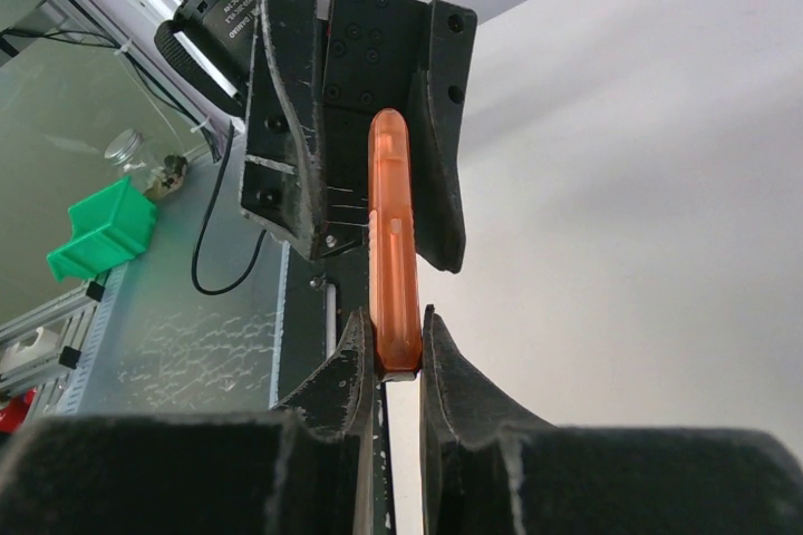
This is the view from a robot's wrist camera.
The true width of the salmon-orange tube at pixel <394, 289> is 0.5 inches.
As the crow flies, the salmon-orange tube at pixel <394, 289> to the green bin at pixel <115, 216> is 30.6 inches.
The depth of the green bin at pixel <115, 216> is 29.6 inches.
